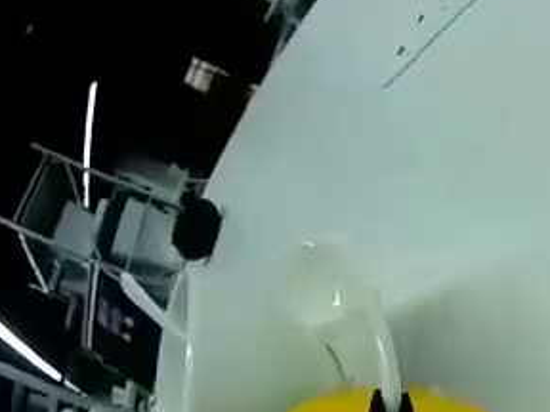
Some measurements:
- am i right that the point at <241, 220> is further from camera than the point at <358, 98>
- Yes
- Depth comparison between the point at <182, 248> and the point at <317, 50>: which is farther? Answer in a sentence.
- The farther one is the point at <182, 248>.
- What distance separates the point at <394, 243> from the point at <396, 41>? Answer in a sentence.
- That's roughly 209 mm.
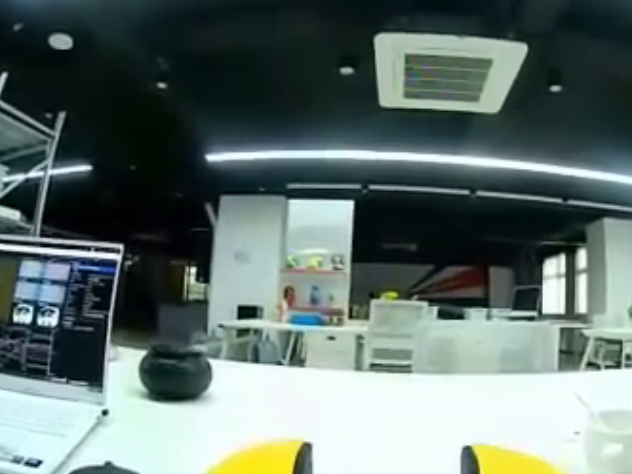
- am i right that the point at <476, 134> is further from camera than the point at <221, 157>
- No
- Depth comparison between the point at <315, 339> and the point at <349, 39>: which is farther? Answer in a sentence.
- The farther one is the point at <315, 339>.
- What distance separates the point at <406, 44> from the point at <315, 339>? Answer in a sentence.
- That's roughly 2290 mm.
